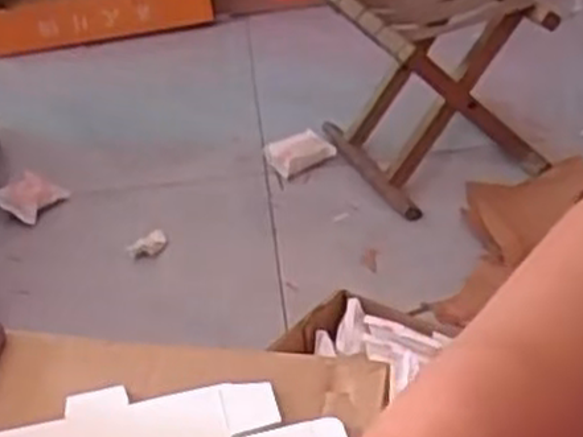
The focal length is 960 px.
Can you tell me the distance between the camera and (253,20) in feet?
6.28

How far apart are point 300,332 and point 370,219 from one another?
14.06 inches

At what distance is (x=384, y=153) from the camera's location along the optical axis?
58.13 inches

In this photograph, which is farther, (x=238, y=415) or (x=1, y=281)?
(x=1, y=281)

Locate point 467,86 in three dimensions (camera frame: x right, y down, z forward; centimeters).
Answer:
(24.2, -18.2, 133.9)

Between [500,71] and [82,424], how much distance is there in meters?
1.29

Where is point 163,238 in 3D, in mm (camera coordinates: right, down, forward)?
(-182, 28, 1351)

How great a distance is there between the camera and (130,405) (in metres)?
0.50

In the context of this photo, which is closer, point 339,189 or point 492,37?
point 492,37

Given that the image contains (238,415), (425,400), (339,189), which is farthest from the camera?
(339,189)

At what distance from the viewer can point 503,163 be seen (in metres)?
1.52

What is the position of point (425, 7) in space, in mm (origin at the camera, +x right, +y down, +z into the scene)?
(182, -288, 1322)

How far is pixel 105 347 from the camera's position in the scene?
21.23 inches

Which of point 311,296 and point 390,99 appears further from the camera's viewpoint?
point 390,99

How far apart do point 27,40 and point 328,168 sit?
0.76 metres

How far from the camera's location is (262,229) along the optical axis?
4.494ft

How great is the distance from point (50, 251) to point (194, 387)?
89.5cm

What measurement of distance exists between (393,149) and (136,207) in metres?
0.40

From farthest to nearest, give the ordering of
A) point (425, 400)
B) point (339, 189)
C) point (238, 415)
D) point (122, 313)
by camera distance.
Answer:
point (339, 189) → point (122, 313) → point (238, 415) → point (425, 400)

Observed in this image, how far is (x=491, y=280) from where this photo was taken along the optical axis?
122.3cm

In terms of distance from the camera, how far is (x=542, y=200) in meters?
1.35

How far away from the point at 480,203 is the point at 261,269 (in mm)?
327

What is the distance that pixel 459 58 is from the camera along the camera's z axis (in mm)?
1341
